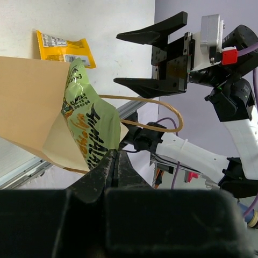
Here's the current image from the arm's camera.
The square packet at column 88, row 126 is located 0.04 metres from the end effector's fingertips.
